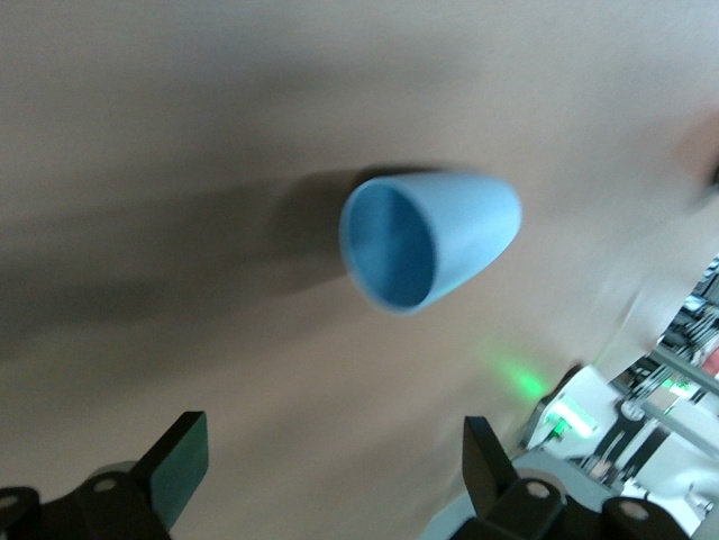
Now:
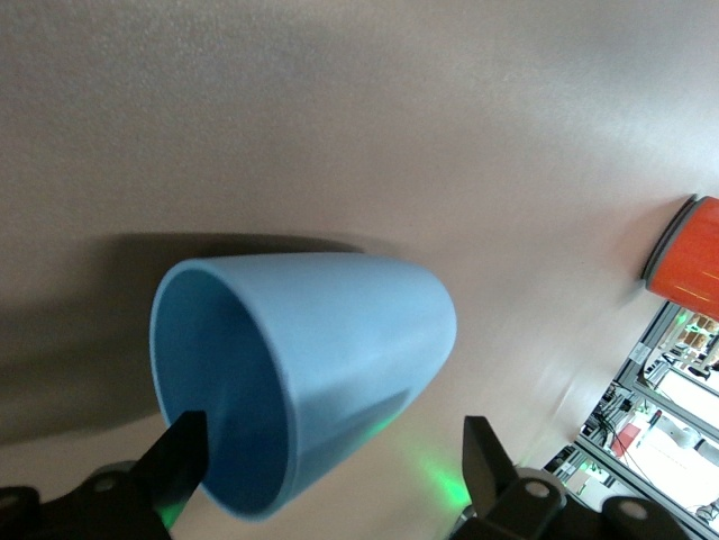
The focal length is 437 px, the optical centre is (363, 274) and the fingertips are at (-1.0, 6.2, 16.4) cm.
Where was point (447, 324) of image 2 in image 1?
[513, 217]
